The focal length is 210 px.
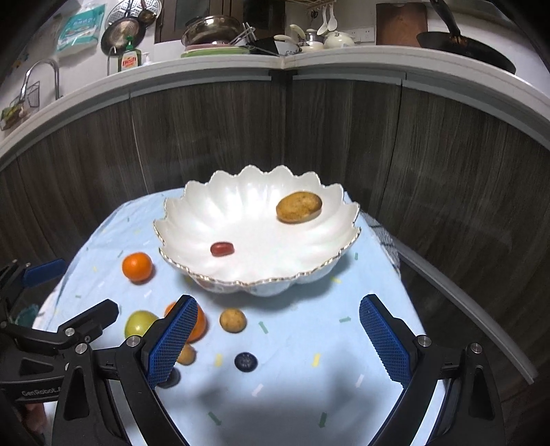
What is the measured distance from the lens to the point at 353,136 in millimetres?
409

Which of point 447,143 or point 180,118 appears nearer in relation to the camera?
point 447,143

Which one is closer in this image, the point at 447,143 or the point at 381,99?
the point at 447,143

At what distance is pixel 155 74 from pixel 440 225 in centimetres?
68.6

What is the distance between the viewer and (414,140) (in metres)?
0.292

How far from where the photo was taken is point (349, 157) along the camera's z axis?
1.464 feet

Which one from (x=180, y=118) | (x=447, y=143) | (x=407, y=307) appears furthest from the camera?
(x=180, y=118)

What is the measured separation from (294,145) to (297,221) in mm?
361

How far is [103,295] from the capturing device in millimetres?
221

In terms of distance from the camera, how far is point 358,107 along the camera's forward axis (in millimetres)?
364

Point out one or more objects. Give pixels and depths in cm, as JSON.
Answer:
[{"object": "white scalloped bowl", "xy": [193, 219], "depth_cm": 33.0}, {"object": "red grape", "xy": [221, 248], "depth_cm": 28.5}, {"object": "blueberry", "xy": [246, 361], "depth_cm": 17.2}, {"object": "brown kiwi", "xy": [299, 206], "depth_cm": 33.5}, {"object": "green apple", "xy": [141, 323], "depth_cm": 16.1}]

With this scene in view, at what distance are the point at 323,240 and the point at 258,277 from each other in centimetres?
11.2

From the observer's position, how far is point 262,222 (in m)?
0.361

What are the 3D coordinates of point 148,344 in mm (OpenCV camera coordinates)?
(-52, 44, 65)

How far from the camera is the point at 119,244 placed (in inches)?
12.14

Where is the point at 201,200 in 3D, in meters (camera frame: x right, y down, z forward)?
(-0.137, -0.064, 0.354)

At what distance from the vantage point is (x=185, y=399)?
5.50 inches

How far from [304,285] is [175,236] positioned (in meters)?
0.189
